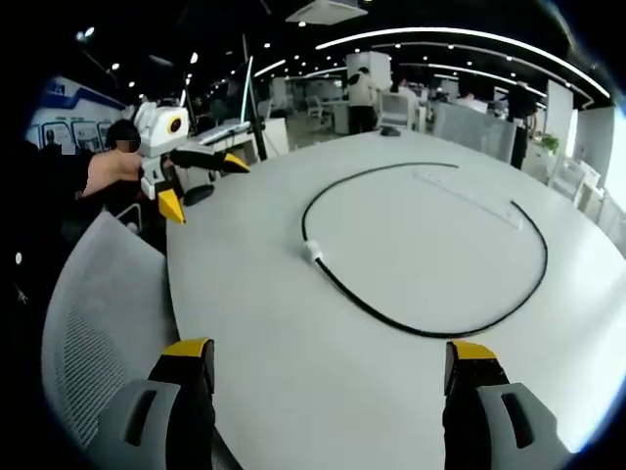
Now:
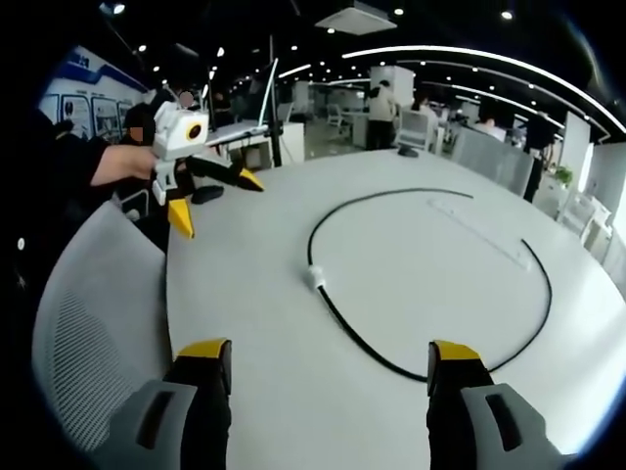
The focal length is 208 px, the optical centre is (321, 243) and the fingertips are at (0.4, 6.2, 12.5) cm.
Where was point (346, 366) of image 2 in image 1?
[352, 331]
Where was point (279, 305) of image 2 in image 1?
[279, 281]
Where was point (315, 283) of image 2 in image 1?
[312, 256]
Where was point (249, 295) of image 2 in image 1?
[250, 276]
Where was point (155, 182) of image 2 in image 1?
[143, 179]
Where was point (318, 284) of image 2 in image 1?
[315, 257]
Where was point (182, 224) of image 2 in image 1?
[173, 213]
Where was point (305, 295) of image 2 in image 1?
[304, 268]
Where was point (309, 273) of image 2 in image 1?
[305, 248]
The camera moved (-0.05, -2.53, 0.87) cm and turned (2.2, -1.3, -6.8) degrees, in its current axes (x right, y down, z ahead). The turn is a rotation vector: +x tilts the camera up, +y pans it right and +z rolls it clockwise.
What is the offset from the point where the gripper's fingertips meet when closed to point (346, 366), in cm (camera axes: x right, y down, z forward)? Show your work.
Same point in image 1: (352, 331)
Lens distortion: too large to triangulate
Estimated depth ≈ 18.6 cm
Right of the camera ≈ 2.6 cm
Down from the camera ≈ 12.7 cm
Offset = (right, down, depth) - fingertips = (2.6, 12.7, 18.6) - (0.4, 6.2, 12.5) = (2.2, 6.5, 6.1) cm
Between the fingers? no
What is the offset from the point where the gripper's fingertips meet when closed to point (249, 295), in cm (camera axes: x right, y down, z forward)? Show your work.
Same point in image 1: (250, 276)
Lens distortion: too large to triangulate
Estimated depth ≈ 26.1 cm
Right of the camera ≈ -9.6 cm
Down from the camera ≈ 6.9 cm
Offset = (right, down, depth) - fingertips = (-9.6, 6.9, 26.1) - (0.4, 6.2, 12.5) = (-10.0, 0.7, 13.6) cm
Between the fingers? no
